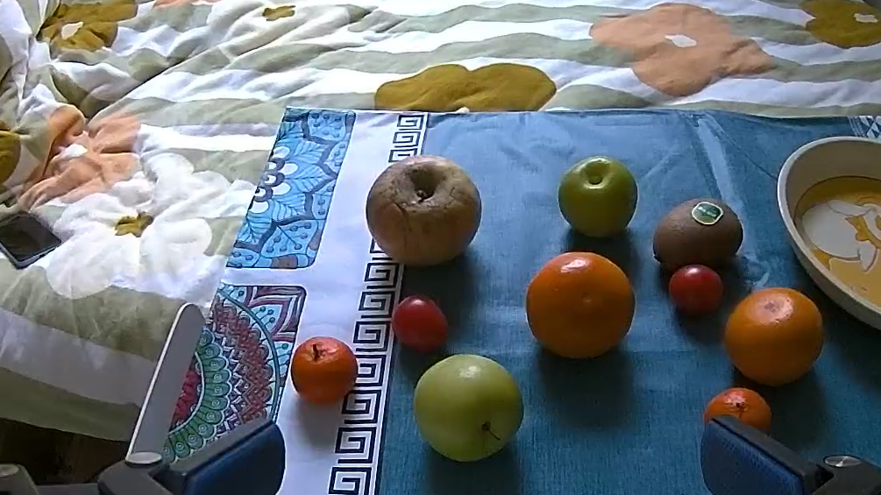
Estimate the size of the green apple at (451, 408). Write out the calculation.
True span ≈ 5.5 cm
Opposite edges: (413, 408), (522, 408)
Apparent span = 522 − 413 = 109 px
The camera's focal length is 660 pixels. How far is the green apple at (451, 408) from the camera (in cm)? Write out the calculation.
Distance from the camera = focal length × true span / apparent span = 660 × 5.5 / 109 = 33.3 cm
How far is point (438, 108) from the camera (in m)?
0.904
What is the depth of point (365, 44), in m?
1.045
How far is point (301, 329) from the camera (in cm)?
40.4
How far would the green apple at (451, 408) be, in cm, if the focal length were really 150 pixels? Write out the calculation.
Distance from the camera = focal length × true span / apparent span = 150 × 5.5 / 109 = 7.6 cm
